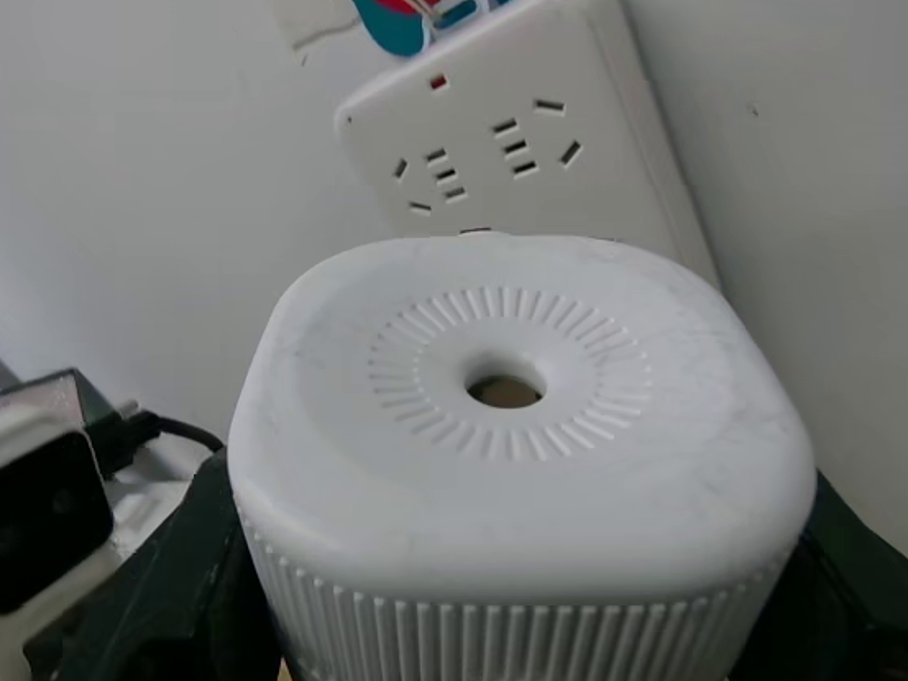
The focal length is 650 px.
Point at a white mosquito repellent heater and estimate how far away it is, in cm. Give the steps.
Pixel: (522, 460)
Opposite edges: (237, 498), (811, 498)
Apparent span = 811 − 237 = 574 px
Real span ≈ 5.3 cm
Depth = focal length × real span ÷ apparent span = 650 × 5.3 ÷ 574 = 6.0 cm
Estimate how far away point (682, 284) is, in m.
0.08
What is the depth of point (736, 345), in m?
0.07
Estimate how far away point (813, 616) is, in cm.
6.4
